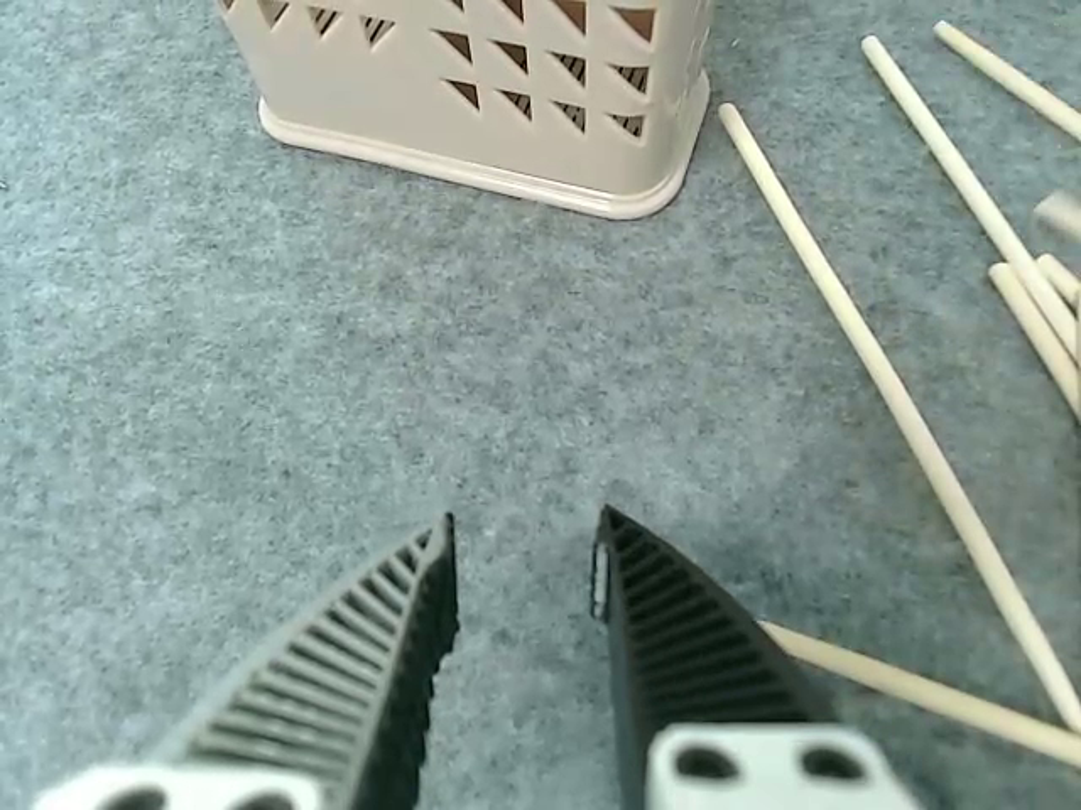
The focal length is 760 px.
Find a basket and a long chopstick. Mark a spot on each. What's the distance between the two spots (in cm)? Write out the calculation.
Basket: pixel (509, 102), depth ~ 21.4 cm
Long chopstick: pixel (896, 407), depth ~ 19.8 cm
Gap in the image plane ~ 13.2 cm
Depth gap = 21.4 - 19.8 = 1.6 cm
Distance = sqrt(gap in the image plane**2 + depth gap**2) = sqrt(13.2**2 + 1.6**2) = 13.3 cm
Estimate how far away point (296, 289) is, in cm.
23.2
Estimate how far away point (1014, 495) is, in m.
0.190
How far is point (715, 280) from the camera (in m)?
0.221
